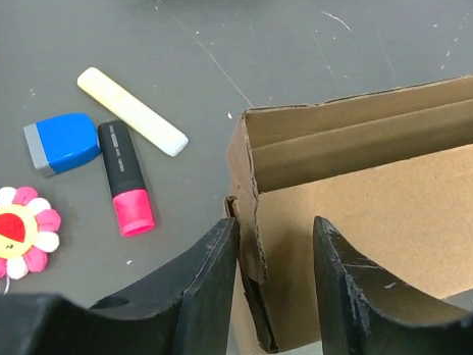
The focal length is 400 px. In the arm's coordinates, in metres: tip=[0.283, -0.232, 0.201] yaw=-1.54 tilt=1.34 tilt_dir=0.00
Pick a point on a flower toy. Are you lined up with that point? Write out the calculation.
Flower toy: at (10, 240)
Spot straight below the gripper: (267, 240)
Error right in the picture ~ -0.174 m
Error up in the picture ~ 0.038 m
Picture right, in the arm's axes = (cos(yaw), sin(yaw)) = (cos(-1.54), sin(-1.54)) = (0.031, -1.000)
Picture up, in the arm's axes = (-sin(yaw), cos(yaw)) = (1.000, 0.031)
Move = error right * picture right + error up * picture up = -0.174 * (0.031, -1.000) + 0.038 * (1.000, 0.031) = (0.033, 0.175) m
New position = tip + move = (0.283, -0.232) + (0.033, 0.175) = (0.316, -0.057) m
Distance to move = sqrt(0.033**2 + 0.175**2) = 0.178 m
Lined up (within 0.02 m)? 0.178 >= 0.02, so no
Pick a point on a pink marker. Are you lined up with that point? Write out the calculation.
Pink marker: at (129, 194)
Spot straight below the gripper: (267, 240)
Error right in the picture ~ -0.094 m
Error up in the picture ~ 0.081 m
Picture right, in the arm's axes = (cos(yaw), sin(yaw)) = (cos(-1.54), sin(-1.54)) = (0.031, -1.000)
Picture up, in the arm's axes = (-sin(yaw), cos(yaw)) = (1.000, 0.031)
Move = error right * picture right + error up * picture up = -0.094 * (0.031, -1.000) + 0.081 * (1.000, 0.031) = (0.078, 0.097) m
New position = tip + move = (0.283, -0.232) + (0.078, 0.097) = (0.361, -0.135) m
Distance to move = sqrt(0.078**2 + 0.097**2) = 0.124 m
Lined up (within 0.02 m)? 0.124 >= 0.02, so no
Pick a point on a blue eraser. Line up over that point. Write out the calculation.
Blue eraser: at (62, 141)
Spot straight below the gripper: (267, 240)
Error right in the picture ~ -0.154 m
Error up in the picture ~ 0.123 m
Picture right, in the arm's axes = (cos(yaw), sin(yaw)) = (cos(-1.54), sin(-1.54)) = (0.031, -1.000)
Picture up, in the arm's axes = (-sin(yaw), cos(yaw)) = (1.000, 0.031)
Move = error right * picture right + error up * picture up = -0.154 * (0.031, -1.000) + 0.123 * (1.000, 0.031) = (0.118, 0.158) m
New position = tip + move = (0.283, -0.232) + (0.118, 0.158) = (0.401, -0.074) m
Distance to move = sqrt(0.118**2 + 0.158**2) = 0.197 m
Lined up already (within 0.02 m)? 0.197 >= 0.02, so no
